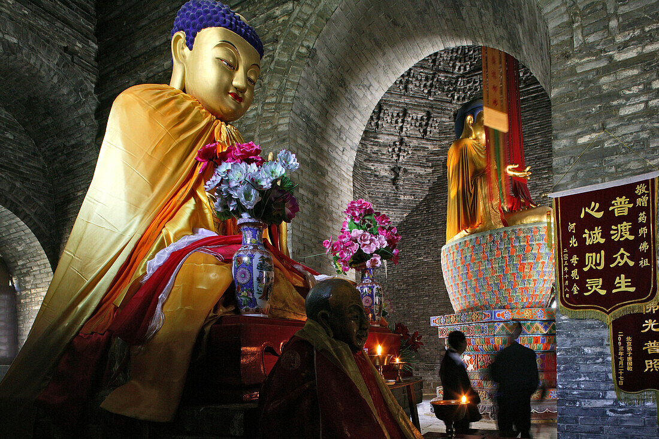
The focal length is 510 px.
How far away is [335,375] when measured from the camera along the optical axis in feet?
4.93

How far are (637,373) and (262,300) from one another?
229cm

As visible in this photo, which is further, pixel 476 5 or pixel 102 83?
pixel 102 83

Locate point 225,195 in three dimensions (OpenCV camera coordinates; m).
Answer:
(-0.52, -0.12, 2.56)

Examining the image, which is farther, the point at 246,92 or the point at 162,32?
the point at 162,32

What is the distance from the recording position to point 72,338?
2.66 metres

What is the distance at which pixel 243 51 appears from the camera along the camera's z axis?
143 inches

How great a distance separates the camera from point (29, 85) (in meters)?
5.94

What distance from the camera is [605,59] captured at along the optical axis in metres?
3.37

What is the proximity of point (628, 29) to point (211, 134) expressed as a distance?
9.40 ft

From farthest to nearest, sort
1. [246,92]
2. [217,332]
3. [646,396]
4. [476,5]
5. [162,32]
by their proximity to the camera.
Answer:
[162,32] → [476,5] → [246,92] → [646,396] → [217,332]

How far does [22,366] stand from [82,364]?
375 mm

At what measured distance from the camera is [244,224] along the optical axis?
8.29 ft

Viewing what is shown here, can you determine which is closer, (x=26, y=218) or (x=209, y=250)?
(x=209, y=250)

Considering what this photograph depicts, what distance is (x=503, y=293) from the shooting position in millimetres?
6094

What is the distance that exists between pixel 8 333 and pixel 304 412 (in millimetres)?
6846

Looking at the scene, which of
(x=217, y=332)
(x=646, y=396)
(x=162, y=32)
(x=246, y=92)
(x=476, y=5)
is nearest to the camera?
(x=217, y=332)

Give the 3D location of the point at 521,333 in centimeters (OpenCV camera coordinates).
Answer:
(211, 125, 557)

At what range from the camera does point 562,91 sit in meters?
3.51

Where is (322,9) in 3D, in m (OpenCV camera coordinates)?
(-0.07, -2.08, 5.03)

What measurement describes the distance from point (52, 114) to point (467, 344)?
580cm

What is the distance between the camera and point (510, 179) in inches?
266

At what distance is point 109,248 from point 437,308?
8.65 meters
